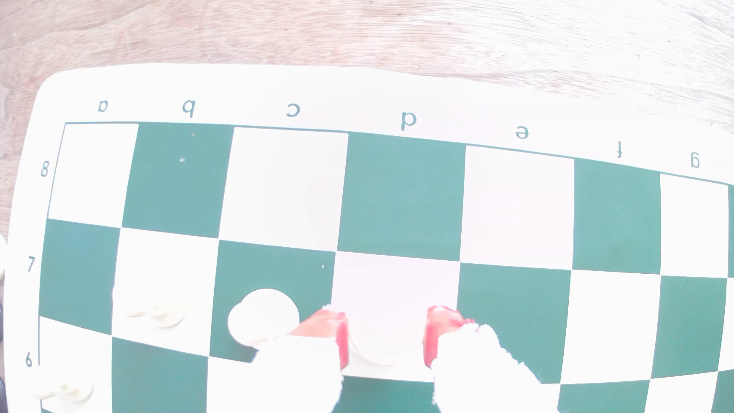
From this vantage point, how far off is the cream square at (393, 283) in millimeters?
155 mm
So how far away from us is the spot at (41, 142) in this picture in millimeters?
165 mm
the depth at the spot at (129, 352) in millimeters?
151 mm
